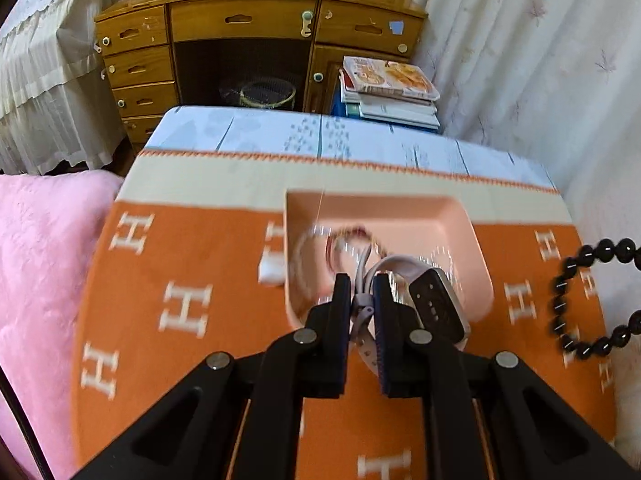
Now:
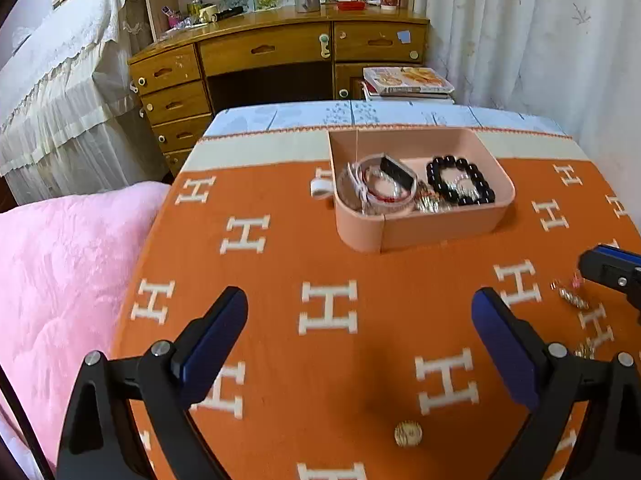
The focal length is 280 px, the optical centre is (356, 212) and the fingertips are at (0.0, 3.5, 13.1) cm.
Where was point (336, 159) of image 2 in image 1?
[293, 220]
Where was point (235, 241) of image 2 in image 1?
[175, 316]
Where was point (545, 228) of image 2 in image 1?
[512, 321]
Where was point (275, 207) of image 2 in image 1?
[219, 275]
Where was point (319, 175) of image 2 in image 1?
[270, 237]
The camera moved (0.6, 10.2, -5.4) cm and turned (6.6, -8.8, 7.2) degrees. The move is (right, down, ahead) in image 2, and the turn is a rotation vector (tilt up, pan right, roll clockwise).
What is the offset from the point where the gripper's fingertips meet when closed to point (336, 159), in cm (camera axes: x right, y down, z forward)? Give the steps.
Match in image 1: (293, 220)
Lens distortion: small
With the camera's turn undone = (293, 220) rotated by (-6.6, 8.8, -7.2) degrees = (340, 257)
Shift in y = 257 − 159 = 98 px
Pixels from centre = 257 − 212 = 45 px
Depth = (focal length × move down − pixels from centre × move ahead) ÷ shift = (280 × 10.2 − 45 × (-5.4)) ÷ 98 = (2856 − (-243)) ÷ 98 = 3099 ÷ 98 = 31.6 cm
Right of the camera = (x − centre x) × depth ÷ focal length = (336 − 356) × 31.6 ÷ 280 = -2.3 cm
Down from the camera = (y − centre y) × depth ÷ focal length = (159 − 212) × 31.6 ÷ 280 = -6.0 cm
Offset = (right, down, depth) − fingertips = (-2.3, -6.0, 31.6) − (0.0, 3.5, 13.1) = (-2.3, -9.5, 18.5) cm
Would closing now pinch that exact spot? no
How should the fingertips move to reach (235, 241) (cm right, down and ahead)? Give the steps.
Match in image 1: (175, 316)
Lens distortion: too large to triangulate
Estimated depth ≈ 25.7 cm
Right of the camera ≈ -11.9 cm
Down from the camera ≈ 2.8 cm
Offset = (right, down, depth) − fingertips = (-11.9, 2.8, 25.7) − (0.0, 3.5, 13.1) = (-11.9, -0.7, 12.6) cm
Would closing now pinch that exact spot? no
